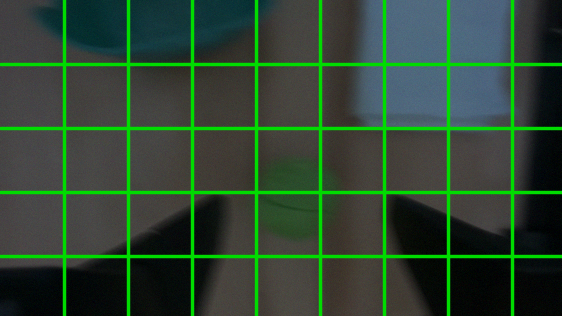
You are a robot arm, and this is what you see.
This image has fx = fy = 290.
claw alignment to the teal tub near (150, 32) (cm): 8.8 left, then 7.0 up
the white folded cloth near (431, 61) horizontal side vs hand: right
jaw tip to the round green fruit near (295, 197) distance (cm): 4.6
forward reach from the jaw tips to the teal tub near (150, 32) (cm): 8.3
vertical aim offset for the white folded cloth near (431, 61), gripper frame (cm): 5.4 up
